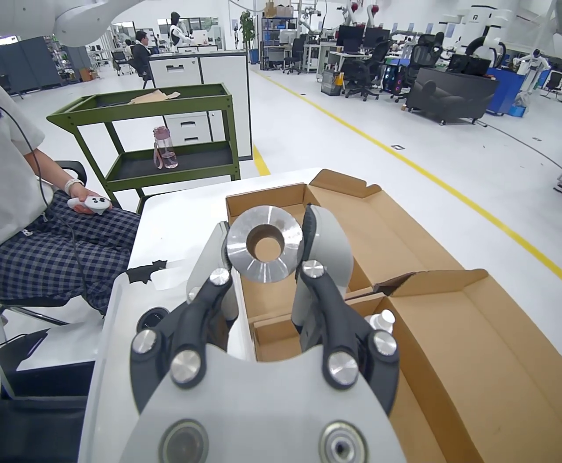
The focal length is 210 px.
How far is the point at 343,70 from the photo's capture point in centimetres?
412.8

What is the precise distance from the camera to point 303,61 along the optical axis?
556.1cm

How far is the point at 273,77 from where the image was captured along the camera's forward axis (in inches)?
219.41

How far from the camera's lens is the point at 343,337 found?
65 mm

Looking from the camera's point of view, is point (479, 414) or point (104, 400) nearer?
point (479, 414)

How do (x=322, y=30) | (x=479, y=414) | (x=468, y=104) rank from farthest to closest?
(x=322, y=30), (x=468, y=104), (x=479, y=414)

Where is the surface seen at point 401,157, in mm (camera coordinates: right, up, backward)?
(1367, 711, -2139)

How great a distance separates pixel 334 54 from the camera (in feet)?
13.62

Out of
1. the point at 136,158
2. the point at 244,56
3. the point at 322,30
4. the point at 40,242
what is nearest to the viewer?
the point at 40,242

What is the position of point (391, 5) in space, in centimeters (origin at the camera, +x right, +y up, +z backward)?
(313.1, 569.9, -484.6)

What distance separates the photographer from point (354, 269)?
1.237ft

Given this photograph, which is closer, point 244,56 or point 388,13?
point 244,56

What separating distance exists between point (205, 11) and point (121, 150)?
6.57 meters

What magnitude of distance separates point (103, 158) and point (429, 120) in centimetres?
450.6

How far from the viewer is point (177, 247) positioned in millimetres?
504

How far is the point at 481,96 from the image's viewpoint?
2.76 m

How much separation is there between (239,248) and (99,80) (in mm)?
7471

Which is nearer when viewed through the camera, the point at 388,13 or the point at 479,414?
the point at 479,414

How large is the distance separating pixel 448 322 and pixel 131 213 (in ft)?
2.95

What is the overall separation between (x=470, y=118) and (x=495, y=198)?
241.1 cm

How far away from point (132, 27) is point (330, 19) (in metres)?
5.17

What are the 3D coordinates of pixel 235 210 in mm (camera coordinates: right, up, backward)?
(-98, 37, -547)

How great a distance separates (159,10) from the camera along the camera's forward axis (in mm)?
4946
